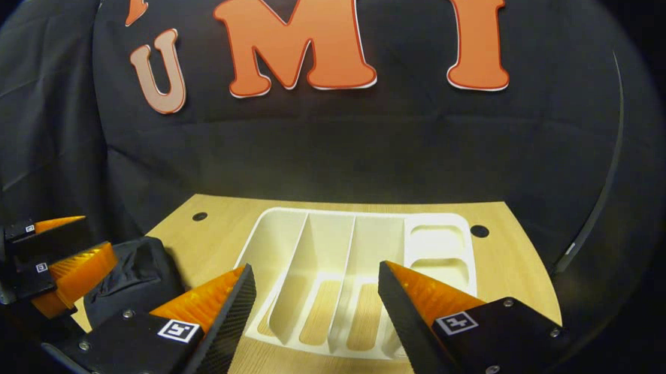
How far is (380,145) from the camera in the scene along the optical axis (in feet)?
1.729

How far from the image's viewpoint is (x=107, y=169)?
74.7 centimetres

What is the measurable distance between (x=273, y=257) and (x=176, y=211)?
58.5 cm

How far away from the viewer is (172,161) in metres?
0.732

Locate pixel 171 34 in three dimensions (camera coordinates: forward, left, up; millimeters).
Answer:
(438, 448, 490)

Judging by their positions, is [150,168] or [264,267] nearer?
[264,267]

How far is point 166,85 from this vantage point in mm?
550

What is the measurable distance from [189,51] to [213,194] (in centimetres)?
55.2

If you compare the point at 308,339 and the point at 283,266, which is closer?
the point at 308,339

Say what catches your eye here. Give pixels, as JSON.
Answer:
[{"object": "bookshelf", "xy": [350, 278]}]

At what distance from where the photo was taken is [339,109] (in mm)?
494

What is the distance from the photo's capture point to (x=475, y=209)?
58.5 cm

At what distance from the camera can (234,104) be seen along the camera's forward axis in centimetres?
54.7

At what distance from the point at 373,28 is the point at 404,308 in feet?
1.582

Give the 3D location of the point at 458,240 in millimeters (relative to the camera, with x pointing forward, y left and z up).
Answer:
(295, -174, -85)

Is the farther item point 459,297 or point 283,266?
point 283,266

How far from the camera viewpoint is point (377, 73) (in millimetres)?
422

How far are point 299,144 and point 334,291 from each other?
387 mm
